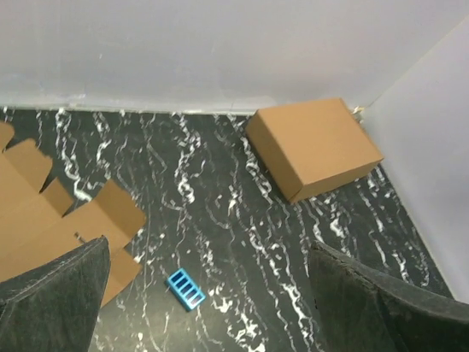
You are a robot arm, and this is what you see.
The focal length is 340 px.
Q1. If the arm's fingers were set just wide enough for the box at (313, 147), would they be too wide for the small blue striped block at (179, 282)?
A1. yes

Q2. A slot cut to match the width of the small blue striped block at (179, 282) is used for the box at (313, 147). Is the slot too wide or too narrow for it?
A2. too narrow

